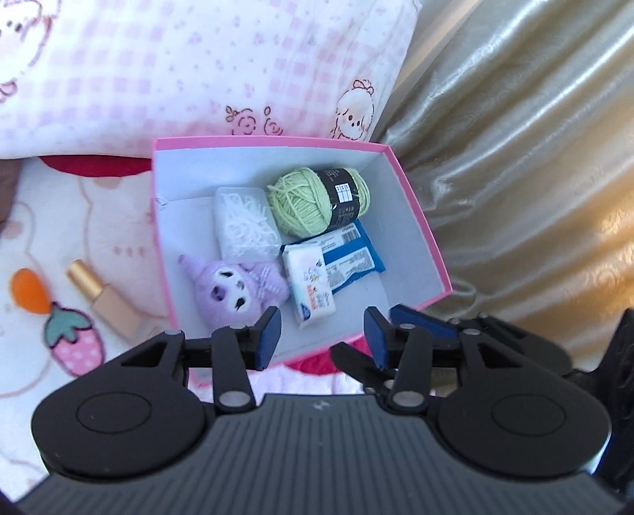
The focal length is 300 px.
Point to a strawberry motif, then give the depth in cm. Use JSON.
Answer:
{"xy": [75, 341], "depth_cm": 20.2}

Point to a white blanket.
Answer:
(52, 222)

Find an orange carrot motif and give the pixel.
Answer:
[30, 291]

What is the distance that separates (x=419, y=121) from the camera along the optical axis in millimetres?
563

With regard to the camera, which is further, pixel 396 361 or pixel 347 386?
pixel 347 386

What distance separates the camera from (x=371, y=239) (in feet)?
1.33

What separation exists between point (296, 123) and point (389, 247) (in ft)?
0.66

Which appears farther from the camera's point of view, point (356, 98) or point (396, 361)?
point (356, 98)

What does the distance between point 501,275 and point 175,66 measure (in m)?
0.67

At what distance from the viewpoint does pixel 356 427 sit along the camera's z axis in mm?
51

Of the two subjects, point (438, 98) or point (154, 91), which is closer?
point (154, 91)

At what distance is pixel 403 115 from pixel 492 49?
24.7 cm

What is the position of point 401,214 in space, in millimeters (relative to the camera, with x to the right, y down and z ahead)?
(102, -38, 362)

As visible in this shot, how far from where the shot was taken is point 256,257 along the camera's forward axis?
0.30m

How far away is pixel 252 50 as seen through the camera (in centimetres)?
27.8

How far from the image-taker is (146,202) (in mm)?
290

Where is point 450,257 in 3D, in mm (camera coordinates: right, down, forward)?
(299, 31, 632)

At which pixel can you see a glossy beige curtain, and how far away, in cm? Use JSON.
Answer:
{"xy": [527, 159], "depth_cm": 46.6}

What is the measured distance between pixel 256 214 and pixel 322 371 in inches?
7.53

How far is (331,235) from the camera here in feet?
1.20

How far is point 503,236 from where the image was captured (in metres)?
0.52

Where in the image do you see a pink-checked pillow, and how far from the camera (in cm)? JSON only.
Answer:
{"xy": [190, 67], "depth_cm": 25.0}
